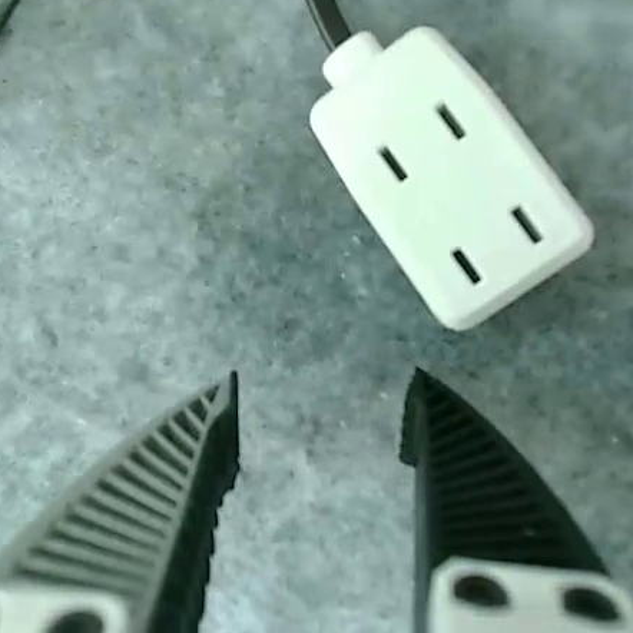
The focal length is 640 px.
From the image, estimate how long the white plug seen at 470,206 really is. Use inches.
2.2 inches
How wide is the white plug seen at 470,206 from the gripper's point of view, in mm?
29 millimeters
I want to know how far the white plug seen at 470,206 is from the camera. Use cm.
11.1 centimeters
